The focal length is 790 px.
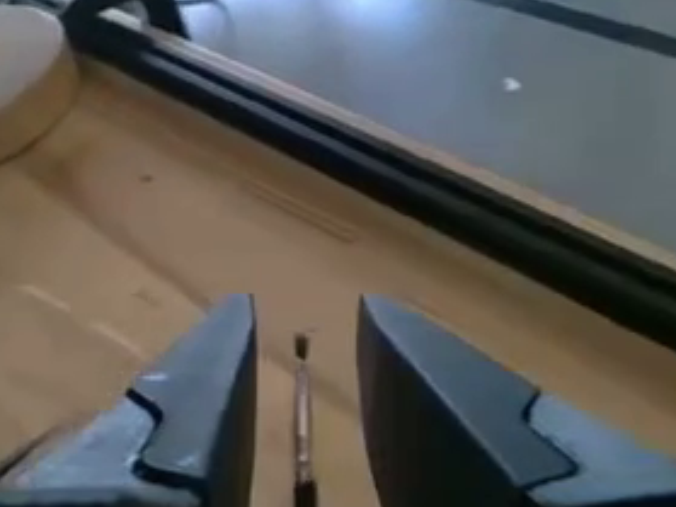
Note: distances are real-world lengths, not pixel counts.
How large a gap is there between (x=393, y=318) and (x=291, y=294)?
9.91 inches

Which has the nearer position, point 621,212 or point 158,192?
point 158,192

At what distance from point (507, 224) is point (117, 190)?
198 mm

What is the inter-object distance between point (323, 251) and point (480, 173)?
79 mm

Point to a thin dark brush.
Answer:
(301,457)

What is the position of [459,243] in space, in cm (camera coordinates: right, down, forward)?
(5.2, -0.5, 35.7)

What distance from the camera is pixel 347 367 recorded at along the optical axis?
0.32m

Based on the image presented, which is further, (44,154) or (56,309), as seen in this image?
(44,154)

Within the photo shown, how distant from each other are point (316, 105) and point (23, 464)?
220mm

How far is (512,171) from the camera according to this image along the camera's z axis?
160.4 cm

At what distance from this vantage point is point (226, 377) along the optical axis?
78mm

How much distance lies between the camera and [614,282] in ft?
1.05

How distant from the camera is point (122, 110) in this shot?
1.482ft

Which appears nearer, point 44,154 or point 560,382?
point 560,382

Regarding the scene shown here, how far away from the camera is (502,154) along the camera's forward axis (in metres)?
1.64

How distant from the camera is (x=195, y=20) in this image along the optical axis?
2.13 meters

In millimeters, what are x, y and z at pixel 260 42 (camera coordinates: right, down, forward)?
(-204, -551, 2017)

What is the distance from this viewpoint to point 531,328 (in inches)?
12.78
